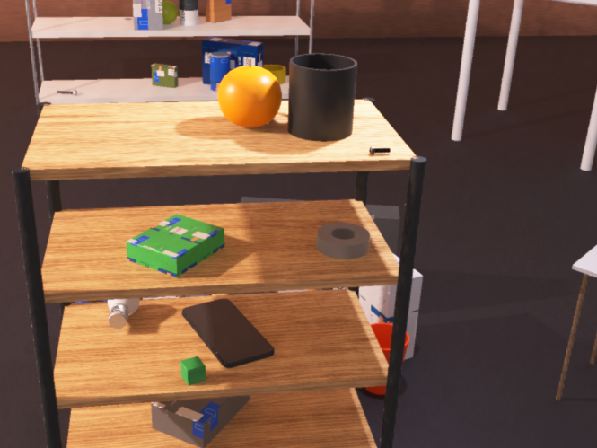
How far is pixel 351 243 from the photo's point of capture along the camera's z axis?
1.009m

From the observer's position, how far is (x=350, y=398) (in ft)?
4.079

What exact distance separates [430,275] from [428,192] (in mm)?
433

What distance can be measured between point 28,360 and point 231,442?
0.401m

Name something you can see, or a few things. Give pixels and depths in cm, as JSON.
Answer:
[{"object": "phone", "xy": [227, 333], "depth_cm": 110.6}, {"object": "bulb", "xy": [121, 311], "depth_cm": 110.1}, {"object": "cube", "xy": [193, 370], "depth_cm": 100.4}]

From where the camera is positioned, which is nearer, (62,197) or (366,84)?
(62,197)

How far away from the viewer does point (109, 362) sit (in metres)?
1.049

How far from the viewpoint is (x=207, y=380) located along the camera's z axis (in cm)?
102.2

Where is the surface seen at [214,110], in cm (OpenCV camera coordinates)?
(-10.9, -14.7, 104.7)

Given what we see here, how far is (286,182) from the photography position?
2.049 meters

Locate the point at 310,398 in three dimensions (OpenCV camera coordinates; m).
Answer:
(0.018, 0.268, 1.239)

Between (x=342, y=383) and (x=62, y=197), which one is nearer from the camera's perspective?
(x=342, y=383)

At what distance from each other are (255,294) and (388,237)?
0.306 metres

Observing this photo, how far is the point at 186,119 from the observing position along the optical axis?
101.0 cm

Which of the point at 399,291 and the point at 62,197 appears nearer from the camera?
the point at 399,291

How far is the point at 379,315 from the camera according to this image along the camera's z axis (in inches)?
52.06

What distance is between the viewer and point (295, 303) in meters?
1.202

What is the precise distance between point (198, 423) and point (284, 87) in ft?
5.971
